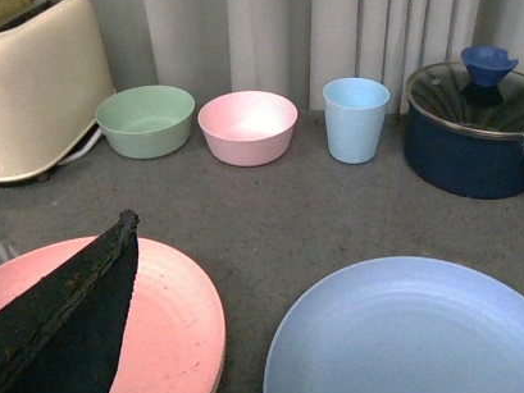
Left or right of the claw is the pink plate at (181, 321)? left
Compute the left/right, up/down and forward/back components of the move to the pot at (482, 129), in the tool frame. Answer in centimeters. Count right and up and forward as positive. 16.9, -19.1, 35.9
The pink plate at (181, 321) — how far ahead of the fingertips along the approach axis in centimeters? 18.3
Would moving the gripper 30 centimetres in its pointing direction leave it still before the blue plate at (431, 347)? Nope.
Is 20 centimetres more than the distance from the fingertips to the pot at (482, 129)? Nope.
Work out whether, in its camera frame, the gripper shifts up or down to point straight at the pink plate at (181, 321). down
